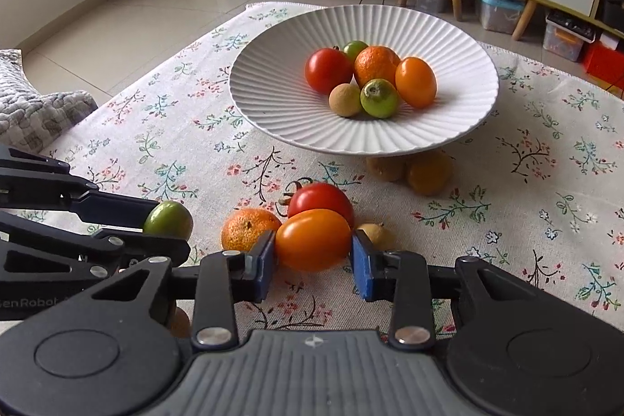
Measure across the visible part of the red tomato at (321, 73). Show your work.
Actual size ≈ 3.8 cm
Edges: (307, 82), (347, 57)
Apparent size = sqrt((347 - 307)^2 + (82 - 57)^2) = 47 px
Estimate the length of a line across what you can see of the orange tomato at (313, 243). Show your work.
Actual size ≈ 2.6 cm
Edges: (313, 209), (313, 271)
Apparent size = 271 - 209 = 62 px
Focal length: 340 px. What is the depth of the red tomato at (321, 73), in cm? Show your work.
Depth = focal length * actual size / apparent size = 340 * 3.8 / 47 = 27.5 cm
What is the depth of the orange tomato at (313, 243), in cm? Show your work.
Depth = focal length * actual size / apparent size = 340 * 2.6 / 62 = 14.3 cm
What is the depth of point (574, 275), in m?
0.153
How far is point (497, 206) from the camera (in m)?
0.193
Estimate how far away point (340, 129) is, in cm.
22.7
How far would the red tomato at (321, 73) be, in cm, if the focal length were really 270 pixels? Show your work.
Depth = focal length * actual size / apparent size = 270 * 3.8 / 47 = 21.8 cm
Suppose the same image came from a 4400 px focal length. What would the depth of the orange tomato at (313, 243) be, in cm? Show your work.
Depth = focal length * actual size / apparent size = 4400 * 2.6 / 62 = 184.5 cm
